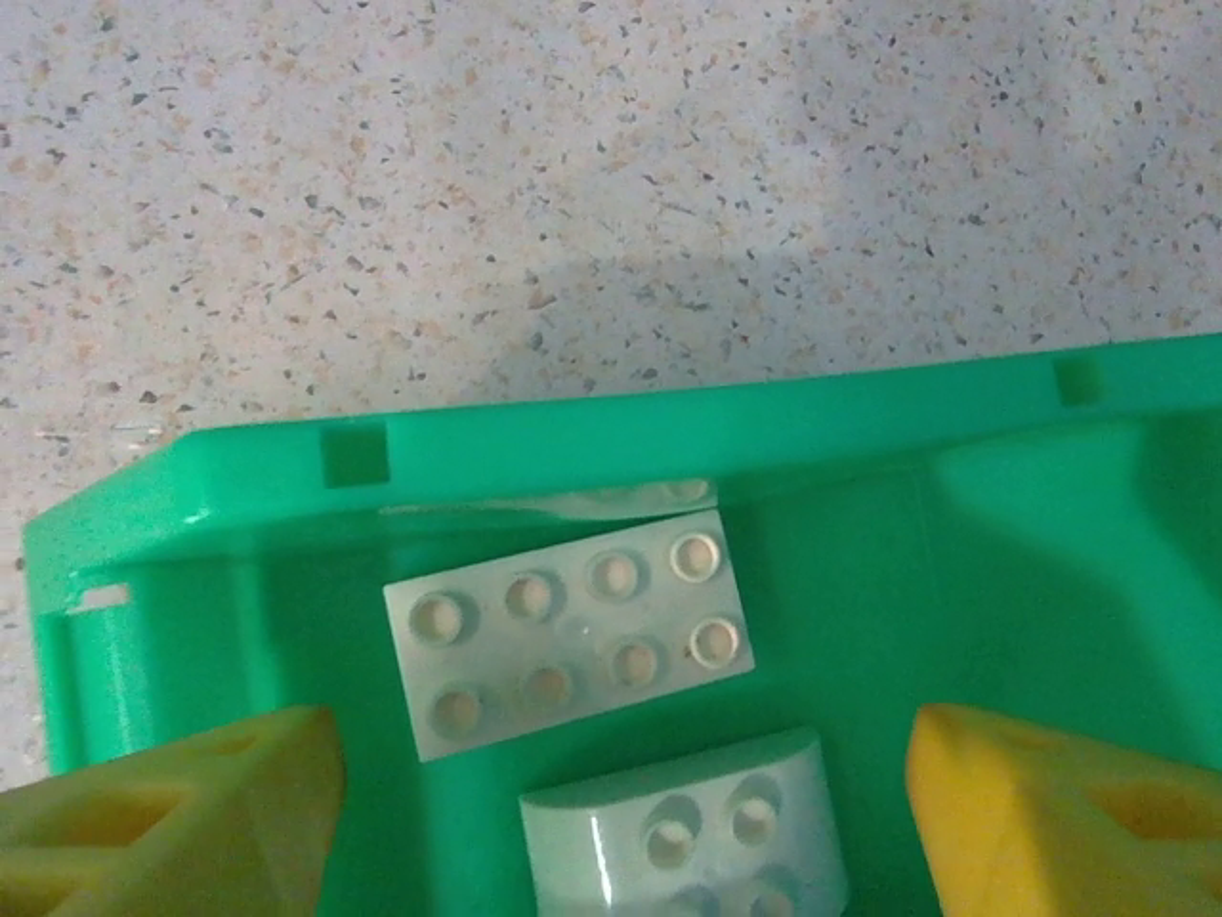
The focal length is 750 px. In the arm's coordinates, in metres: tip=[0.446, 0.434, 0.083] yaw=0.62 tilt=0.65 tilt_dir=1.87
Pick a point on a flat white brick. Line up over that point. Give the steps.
Flat white brick: at (564, 633)
Going straight down, the gripper lands at: (570, 694)
Error right in the image: about -0.002 m
Error up in the image: about 0.011 m
Image right, in the arm's axes = (cos(yaw), sin(yaw)) = (cos(0.62), sin(0.62)) = (0.814, 0.581)
Image up, in the arm's axes = (-sin(yaw), cos(yaw)) = (-0.581, 0.814)
Move = error right * image right + error up * image up = -0.002 * (0.814, 0.581) + 0.011 * (-0.581, 0.814) = (-0.008, 0.008) m
New position = tip + move = (0.446, 0.434) + (-0.008, 0.008) = (0.438, 0.442) m
Distance to move = sqrt((-0.008)^2 + 0.008^2) = 0.011 m
Lined up to begin with (within 0.02 m)? 0.011 < 0.02, so yes
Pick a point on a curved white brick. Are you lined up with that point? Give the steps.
Curved white brick: at (688, 841)
Going straight down, the gripper lands at: (570, 694)
Error right in the image: about 0.021 m
Error up in the image: about -0.026 m
Image right, in the arm's axes = (cos(yaw), sin(yaw)) = (cos(0.62), sin(0.62)) = (0.814, 0.581)
Image up, in the arm's axes = (-sin(yaw), cos(yaw)) = (-0.581, 0.814)
Move = error right * image right + error up * image up = 0.021 * (0.814, 0.581) + (-0.026) * (-0.581, 0.814) = (0.032, -0.009) m
New position = tip + move = (0.446, 0.434) + (0.032, -0.009) = (0.478, 0.425) m
Distance to move = sqrt(0.032^2 + (-0.009)^2) = 0.033 m
Lined up (within 0.02 m)? 0.033 >= 0.02, so no
